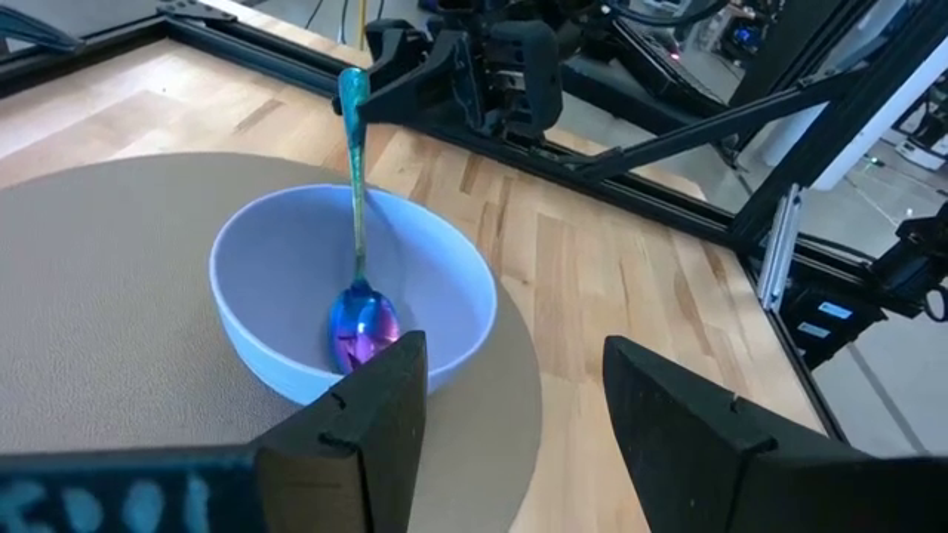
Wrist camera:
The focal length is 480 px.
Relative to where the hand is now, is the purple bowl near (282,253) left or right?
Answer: Left.
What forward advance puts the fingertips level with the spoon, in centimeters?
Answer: 15.1 centimetres.
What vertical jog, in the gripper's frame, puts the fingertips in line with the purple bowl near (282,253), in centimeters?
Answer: Down: 3.6 centimetres.
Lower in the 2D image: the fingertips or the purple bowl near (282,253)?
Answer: The fingertips.
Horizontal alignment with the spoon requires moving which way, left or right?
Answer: Left.
